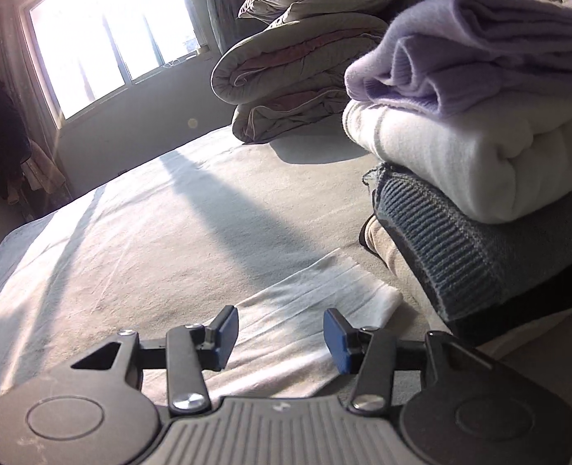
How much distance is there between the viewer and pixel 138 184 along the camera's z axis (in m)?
0.87

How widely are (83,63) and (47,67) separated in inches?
14.67

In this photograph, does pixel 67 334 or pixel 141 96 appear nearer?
pixel 67 334

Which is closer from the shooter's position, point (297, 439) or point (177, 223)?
point (297, 439)

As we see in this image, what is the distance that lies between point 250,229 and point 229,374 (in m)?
0.20

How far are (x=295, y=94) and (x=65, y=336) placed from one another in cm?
74.8

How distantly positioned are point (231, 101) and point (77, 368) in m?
0.79

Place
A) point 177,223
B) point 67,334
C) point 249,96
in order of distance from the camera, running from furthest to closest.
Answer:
point 249,96
point 177,223
point 67,334

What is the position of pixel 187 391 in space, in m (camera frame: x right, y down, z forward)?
(-0.021, 0.035, 0.058)

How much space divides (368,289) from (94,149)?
2.52 meters

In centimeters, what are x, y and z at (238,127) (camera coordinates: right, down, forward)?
(-13.2, -29.3, 82.0)

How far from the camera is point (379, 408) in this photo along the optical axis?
0.176 feet

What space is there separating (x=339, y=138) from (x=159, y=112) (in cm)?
198.8

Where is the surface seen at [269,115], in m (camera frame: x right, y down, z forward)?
(-0.041, -0.305, 0.759)

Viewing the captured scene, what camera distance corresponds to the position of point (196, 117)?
2.15 m

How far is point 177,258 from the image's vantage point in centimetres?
37.2

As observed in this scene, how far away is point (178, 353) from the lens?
0.07m

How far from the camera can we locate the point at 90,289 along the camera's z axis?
0.38 metres

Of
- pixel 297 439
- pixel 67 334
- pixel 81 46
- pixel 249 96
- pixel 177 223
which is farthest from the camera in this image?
pixel 81 46

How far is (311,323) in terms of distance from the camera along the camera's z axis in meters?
0.22

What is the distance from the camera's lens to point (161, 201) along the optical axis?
0.61 meters

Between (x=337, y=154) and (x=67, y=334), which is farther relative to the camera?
(x=337, y=154)

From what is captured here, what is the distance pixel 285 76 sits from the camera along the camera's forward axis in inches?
28.72
